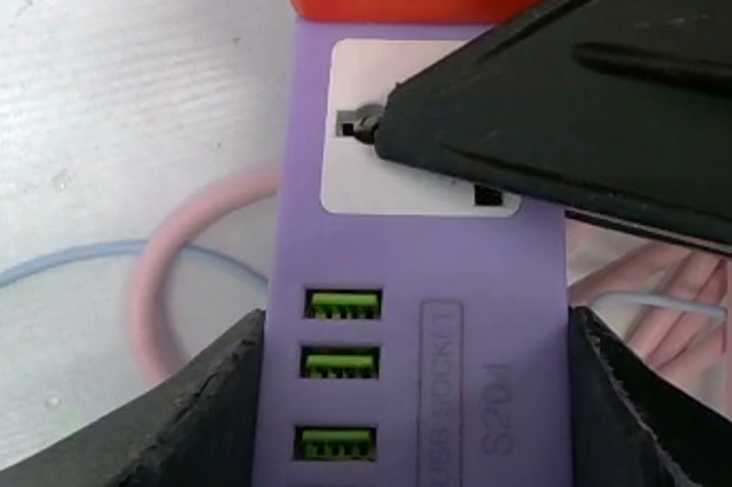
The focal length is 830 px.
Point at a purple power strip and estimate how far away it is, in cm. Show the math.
Position in the image: (467, 479)
Edge pixels: (268, 318), (563, 330)
Span in the image = sqrt((563 - 268)^2 + (330 - 318)^2) = 295 px
Real span: about 4.7 cm
Distance from the camera = focal length * real span / span in the image = 830 * 4.7 / 295 = 13.2 cm
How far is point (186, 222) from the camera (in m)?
0.211
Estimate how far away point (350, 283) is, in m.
0.133
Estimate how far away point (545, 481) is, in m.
0.126
